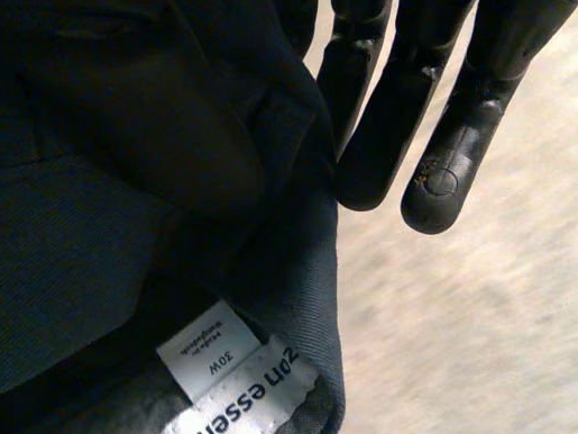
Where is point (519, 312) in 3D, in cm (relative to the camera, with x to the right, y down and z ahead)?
(34.0, 14.0, 64.3)

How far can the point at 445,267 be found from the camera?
677 mm

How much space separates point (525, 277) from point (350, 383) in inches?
12.13

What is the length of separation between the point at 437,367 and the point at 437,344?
0.108 feet

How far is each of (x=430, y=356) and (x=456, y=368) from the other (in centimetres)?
4.0

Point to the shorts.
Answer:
(54, 235)

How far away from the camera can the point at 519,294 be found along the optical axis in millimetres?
647

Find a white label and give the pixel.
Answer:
(212, 432)

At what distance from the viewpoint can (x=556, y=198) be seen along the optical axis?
65.7 centimetres

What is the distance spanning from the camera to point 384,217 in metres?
0.708

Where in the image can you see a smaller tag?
(210,364)

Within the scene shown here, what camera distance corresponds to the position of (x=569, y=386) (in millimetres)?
613

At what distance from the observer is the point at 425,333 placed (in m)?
0.666

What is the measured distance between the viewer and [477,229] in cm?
67.7

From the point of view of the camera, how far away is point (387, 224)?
0.705 metres

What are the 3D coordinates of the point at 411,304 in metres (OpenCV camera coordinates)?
(0.189, 0.134, 0.677)

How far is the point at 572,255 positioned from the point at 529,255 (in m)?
0.060
